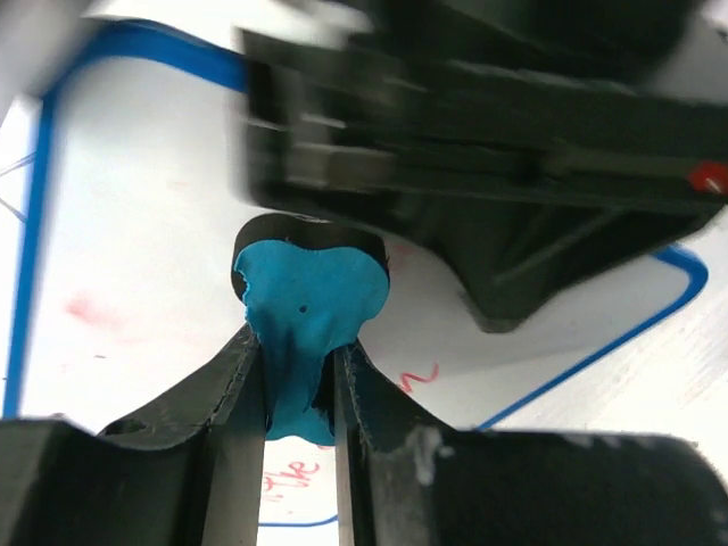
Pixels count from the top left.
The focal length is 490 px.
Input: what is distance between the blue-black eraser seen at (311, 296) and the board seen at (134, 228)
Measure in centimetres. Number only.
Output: 4.9
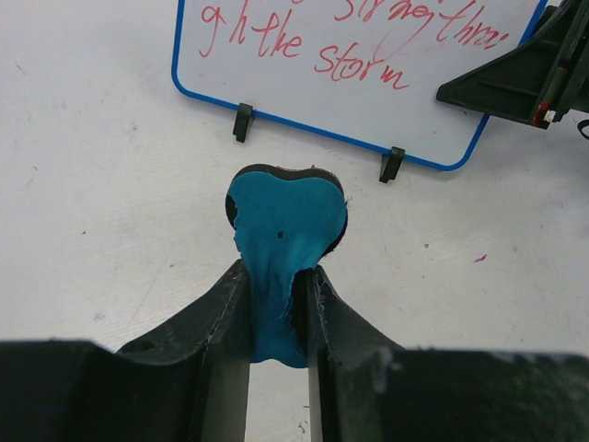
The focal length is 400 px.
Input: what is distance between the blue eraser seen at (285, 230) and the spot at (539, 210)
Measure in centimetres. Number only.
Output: 39.7
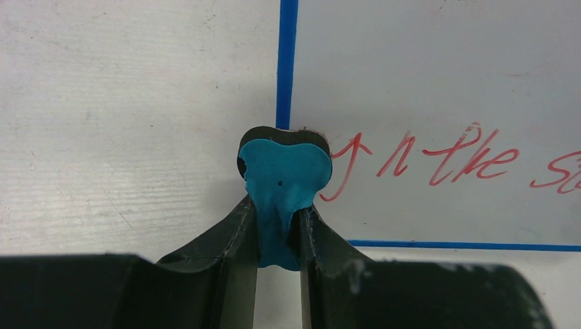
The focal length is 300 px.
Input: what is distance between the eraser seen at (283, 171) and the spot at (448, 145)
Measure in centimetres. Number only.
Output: 8.3
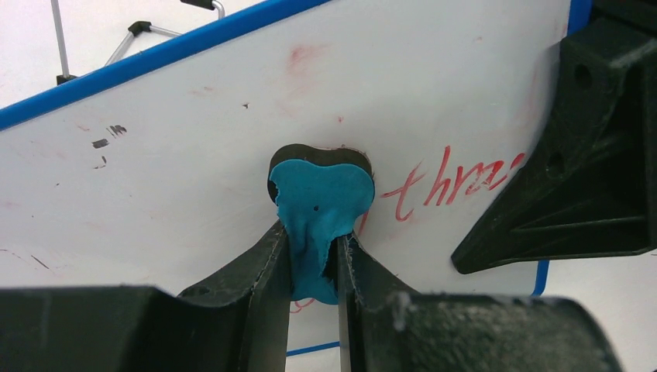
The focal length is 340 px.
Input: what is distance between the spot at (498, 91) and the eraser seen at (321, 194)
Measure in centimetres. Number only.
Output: 7.3
